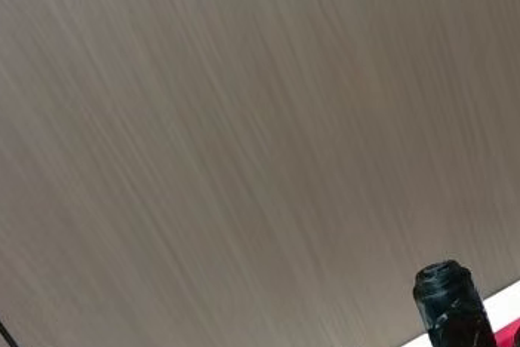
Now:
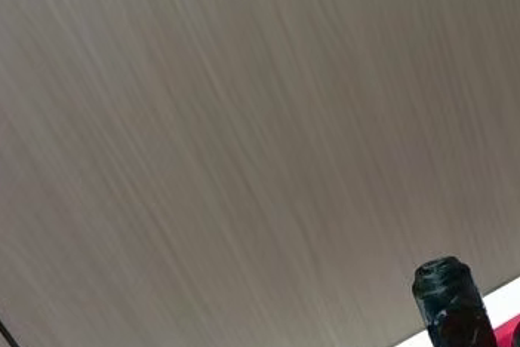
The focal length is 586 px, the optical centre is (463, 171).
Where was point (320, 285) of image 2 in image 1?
[321, 288]
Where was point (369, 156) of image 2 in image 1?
[370, 159]
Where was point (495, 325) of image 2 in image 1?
[496, 329]
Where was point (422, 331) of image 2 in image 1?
[423, 334]
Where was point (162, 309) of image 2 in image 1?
[163, 311]
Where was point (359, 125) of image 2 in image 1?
[360, 128]
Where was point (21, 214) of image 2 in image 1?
[23, 217]
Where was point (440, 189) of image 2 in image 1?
[441, 192]
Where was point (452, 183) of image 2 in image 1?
[453, 186]
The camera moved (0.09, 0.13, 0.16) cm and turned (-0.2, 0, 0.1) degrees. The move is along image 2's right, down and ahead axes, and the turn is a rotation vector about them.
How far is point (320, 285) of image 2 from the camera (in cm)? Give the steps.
Match in image 1: (321, 288)
Lens distortion: small
Without the rotation = (321, 288) rotated by (0.2, 0, -0.1) degrees = (321, 286)
Shift in x = 321 - 320 = 1 px, too small to triangulate
Estimated depth ≈ 57.2 cm
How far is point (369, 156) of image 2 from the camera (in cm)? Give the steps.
Match in image 1: (370, 159)
Lens distortion: small
Without the rotation = (370, 159) rotated by (0.2, 0, -0.1) degrees = (370, 157)
Shift in x = 370 - 369 = 1 px, too small to triangulate
Estimated depth ≈ 57.1 cm
